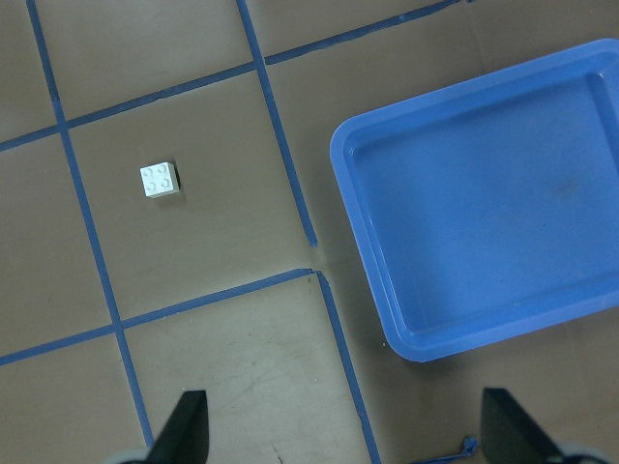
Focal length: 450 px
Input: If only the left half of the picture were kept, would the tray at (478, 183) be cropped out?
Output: yes
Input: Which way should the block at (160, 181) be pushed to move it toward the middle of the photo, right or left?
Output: right
